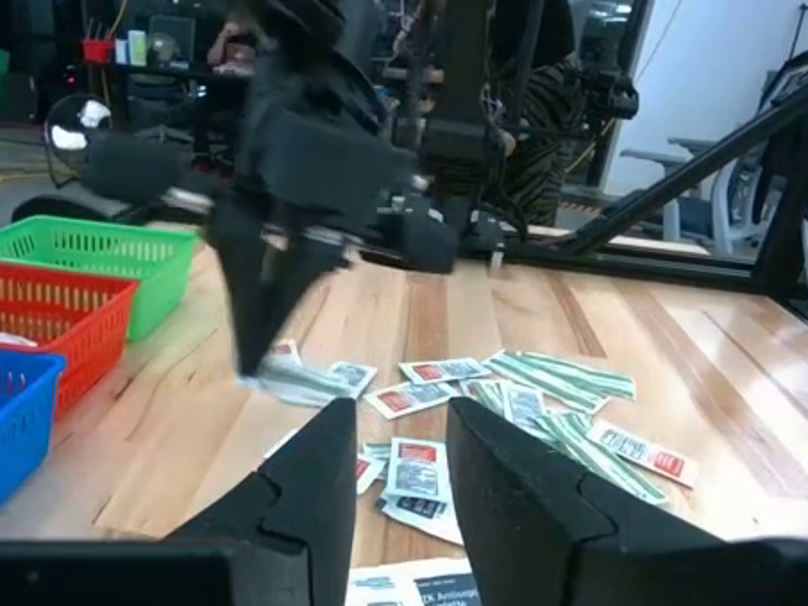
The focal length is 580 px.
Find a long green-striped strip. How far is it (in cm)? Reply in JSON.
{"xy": [581, 399], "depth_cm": 41.0}
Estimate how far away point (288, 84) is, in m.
0.26
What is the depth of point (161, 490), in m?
0.30
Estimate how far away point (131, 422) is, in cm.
34.6
